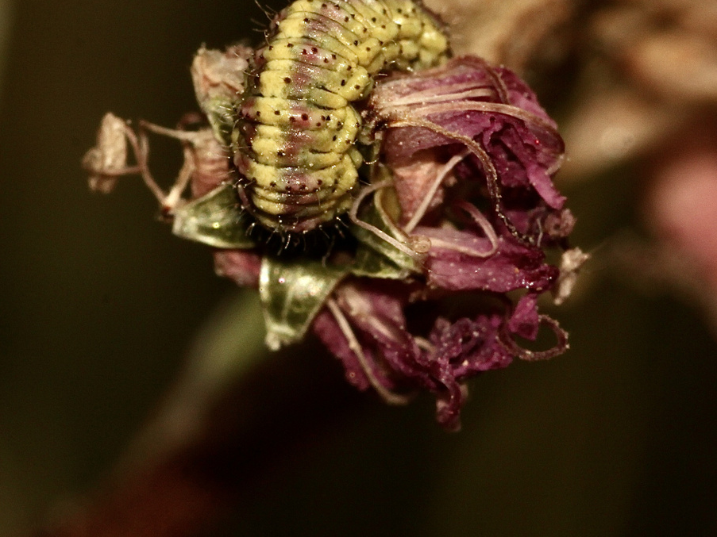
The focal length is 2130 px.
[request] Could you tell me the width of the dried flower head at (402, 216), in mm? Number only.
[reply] 14
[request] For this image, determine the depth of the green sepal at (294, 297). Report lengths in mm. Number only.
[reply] 69
